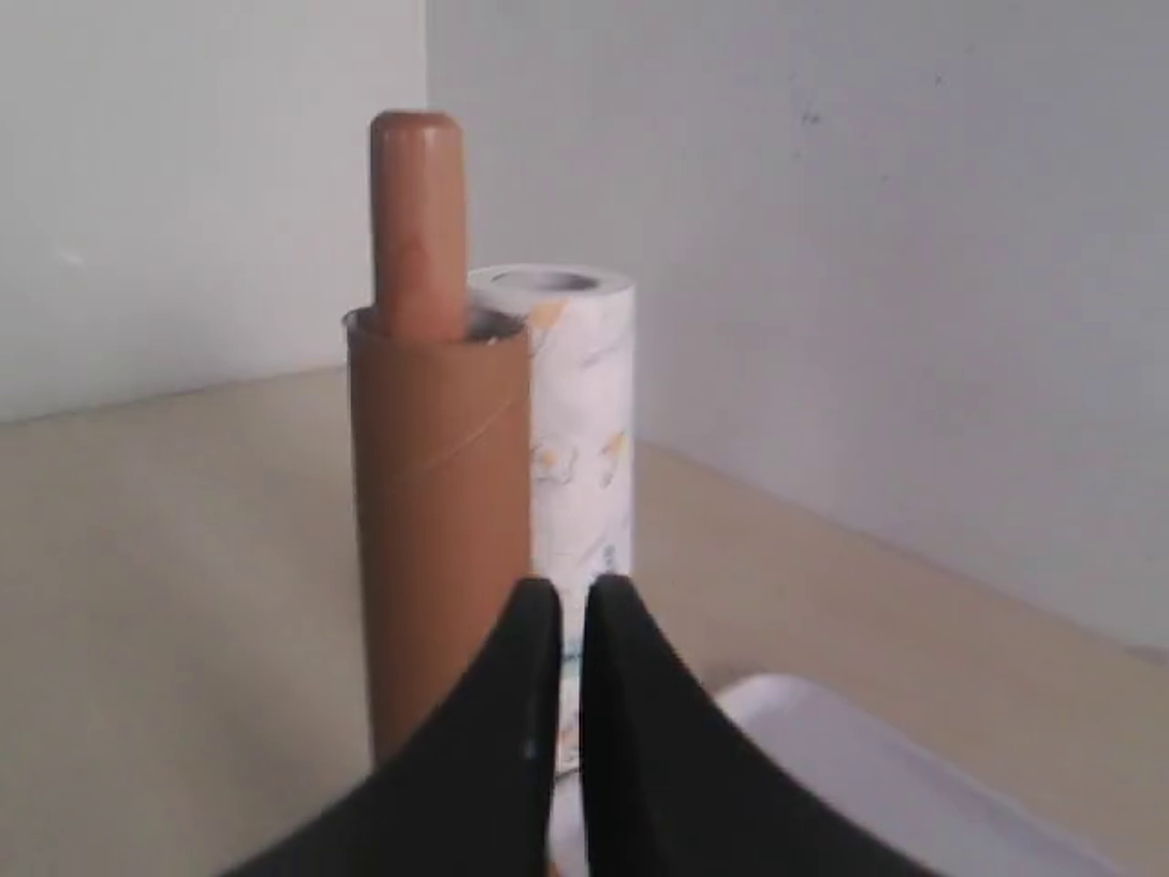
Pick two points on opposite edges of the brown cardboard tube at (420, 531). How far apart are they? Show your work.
Actual size ≈ 4.7 cm
Opposite edges: (359, 535), (529, 526)
Apparent size = √((529 - 359)² + (535 - 526)²) = 170 px
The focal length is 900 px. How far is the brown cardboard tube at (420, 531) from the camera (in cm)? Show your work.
Depth = focal length × actual size / apparent size = 900 × 4.7 / 170 = 24.9 cm
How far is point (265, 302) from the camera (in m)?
1.012
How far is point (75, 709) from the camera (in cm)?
49.2
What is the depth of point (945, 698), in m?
0.530
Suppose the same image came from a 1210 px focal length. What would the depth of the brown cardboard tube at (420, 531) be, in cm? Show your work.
Depth = focal length × actual size / apparent size = 1210 × 4.7 / 170 = 33.5 cm
